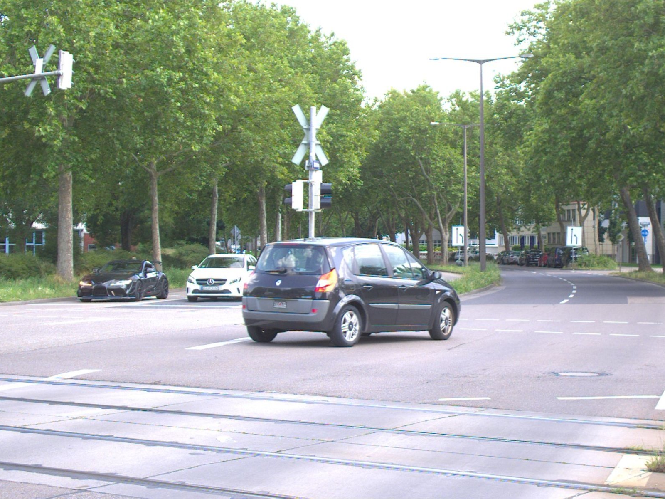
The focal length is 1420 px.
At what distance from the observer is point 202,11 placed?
50.3 metres

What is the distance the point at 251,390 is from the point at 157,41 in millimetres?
33188

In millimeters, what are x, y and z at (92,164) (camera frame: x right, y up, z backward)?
(-8535, 2987, -50614)

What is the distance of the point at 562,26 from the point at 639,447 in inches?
2434

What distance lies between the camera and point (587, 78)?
5722cm

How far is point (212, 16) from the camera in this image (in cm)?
4708

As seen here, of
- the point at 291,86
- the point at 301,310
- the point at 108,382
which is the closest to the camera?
the point at 108,382

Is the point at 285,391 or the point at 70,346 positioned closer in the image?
the point at 285,391

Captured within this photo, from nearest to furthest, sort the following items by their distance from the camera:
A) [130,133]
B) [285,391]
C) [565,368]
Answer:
1. [285,391]
2. [565,368]
3. [130,133]

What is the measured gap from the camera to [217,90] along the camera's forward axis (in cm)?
4887

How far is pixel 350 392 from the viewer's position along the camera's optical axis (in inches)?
577

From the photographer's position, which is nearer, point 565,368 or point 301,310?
point 565,368

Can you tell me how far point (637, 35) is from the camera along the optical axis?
152 feet

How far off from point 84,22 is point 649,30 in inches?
708

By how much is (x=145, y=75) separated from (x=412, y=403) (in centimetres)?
3465

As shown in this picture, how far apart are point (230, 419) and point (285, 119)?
2053 inches

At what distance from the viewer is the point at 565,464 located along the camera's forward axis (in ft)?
32.9

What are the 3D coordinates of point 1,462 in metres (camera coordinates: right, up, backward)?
(-2.32, -1.48, -9.98)

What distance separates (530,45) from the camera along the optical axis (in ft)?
235

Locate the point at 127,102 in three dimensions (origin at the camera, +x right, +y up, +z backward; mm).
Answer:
(-7138, 5088, -49568)

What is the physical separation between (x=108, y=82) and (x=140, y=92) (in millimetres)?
2701

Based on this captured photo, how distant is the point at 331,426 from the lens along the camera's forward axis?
1210cm

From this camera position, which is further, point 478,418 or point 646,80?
point 646,80
